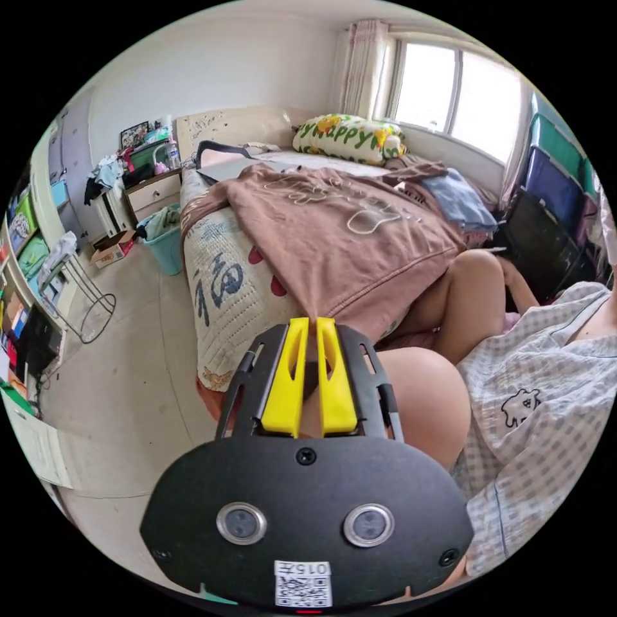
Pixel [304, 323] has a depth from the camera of 12 cm.
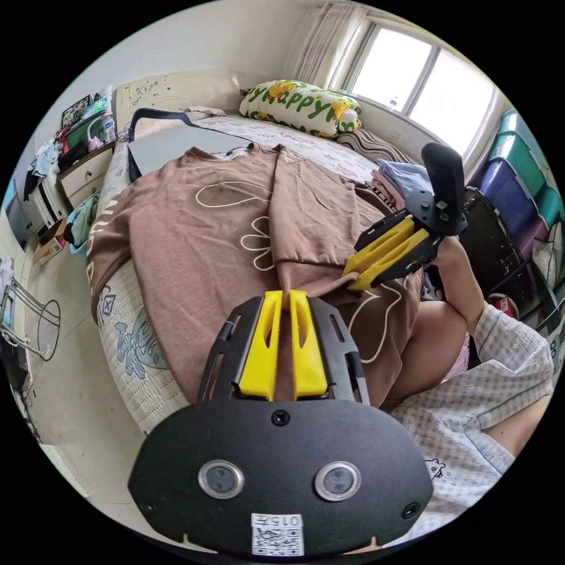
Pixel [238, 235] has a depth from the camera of 21 cm.
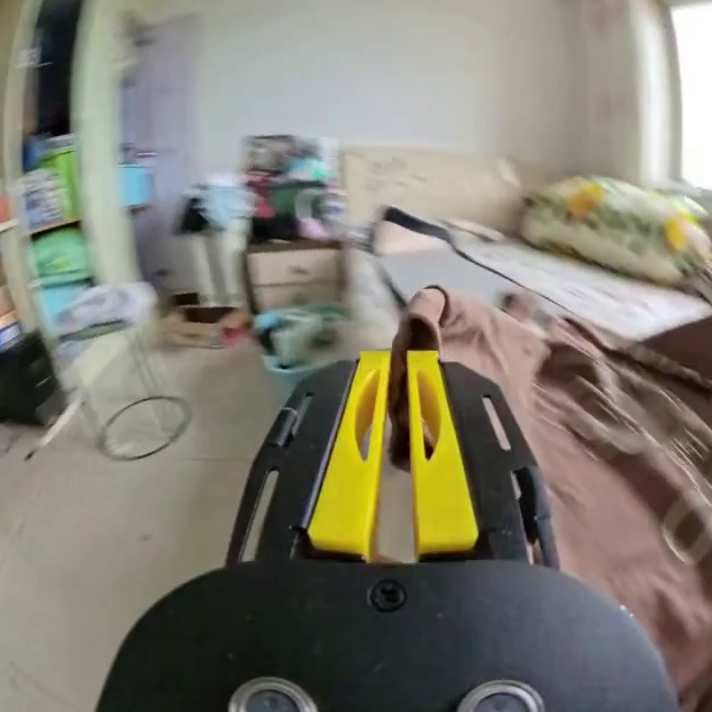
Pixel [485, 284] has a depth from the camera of 101 cm.
